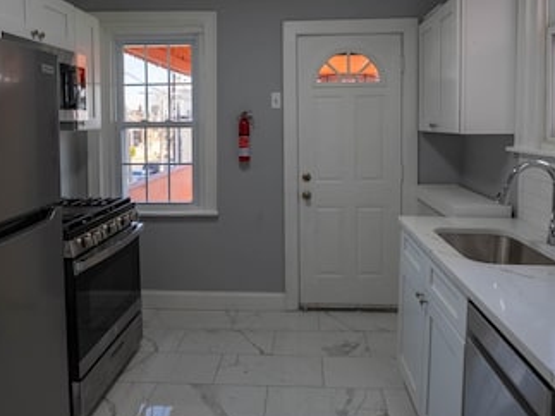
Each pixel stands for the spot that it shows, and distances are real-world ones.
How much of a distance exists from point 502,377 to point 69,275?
1750 millimetres

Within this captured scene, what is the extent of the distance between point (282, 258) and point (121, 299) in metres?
1.22

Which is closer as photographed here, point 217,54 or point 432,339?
point 432,339

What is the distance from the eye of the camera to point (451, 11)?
2.32 m

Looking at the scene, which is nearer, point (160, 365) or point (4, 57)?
point (4, 57)

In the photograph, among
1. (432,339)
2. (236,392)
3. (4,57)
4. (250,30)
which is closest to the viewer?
(4,57)

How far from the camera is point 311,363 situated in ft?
8.97

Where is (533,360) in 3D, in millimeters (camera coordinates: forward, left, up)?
(1053, -583, -336)

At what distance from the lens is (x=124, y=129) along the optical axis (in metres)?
3.36

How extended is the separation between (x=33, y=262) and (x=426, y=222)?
175 cm

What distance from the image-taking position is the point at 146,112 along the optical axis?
3.32m

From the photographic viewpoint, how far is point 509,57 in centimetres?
221

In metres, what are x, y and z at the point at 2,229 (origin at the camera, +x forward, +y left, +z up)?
(1.36, 0.83, -0.05)

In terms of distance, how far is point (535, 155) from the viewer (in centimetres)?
209

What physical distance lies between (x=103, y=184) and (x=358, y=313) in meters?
2.13

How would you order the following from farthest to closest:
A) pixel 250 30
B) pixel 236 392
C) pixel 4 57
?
1. pixel 250 30
2. pixel 236 392
3. pixel 4 57

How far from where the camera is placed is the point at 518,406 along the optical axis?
3.80 feet

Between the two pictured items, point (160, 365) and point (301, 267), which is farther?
point (301, 267)

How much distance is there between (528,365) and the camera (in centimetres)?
110

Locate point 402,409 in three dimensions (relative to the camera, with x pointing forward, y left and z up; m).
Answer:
(2.31, -0.62, -0.97)

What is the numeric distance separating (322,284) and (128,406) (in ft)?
5.11

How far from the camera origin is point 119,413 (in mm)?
2324

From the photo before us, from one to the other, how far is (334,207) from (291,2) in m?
1.54
